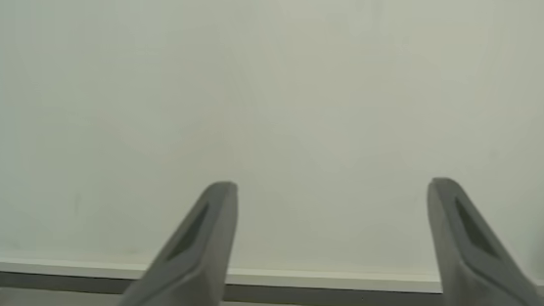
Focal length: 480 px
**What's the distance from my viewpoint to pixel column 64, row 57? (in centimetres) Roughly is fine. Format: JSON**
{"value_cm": 70}

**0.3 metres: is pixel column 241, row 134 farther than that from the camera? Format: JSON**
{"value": true}

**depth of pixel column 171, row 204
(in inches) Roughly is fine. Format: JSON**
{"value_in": 30}

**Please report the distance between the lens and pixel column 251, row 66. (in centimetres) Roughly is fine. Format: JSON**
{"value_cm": 63}

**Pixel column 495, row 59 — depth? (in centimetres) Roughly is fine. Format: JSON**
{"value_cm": 53}

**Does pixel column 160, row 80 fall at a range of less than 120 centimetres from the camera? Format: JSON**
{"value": true}

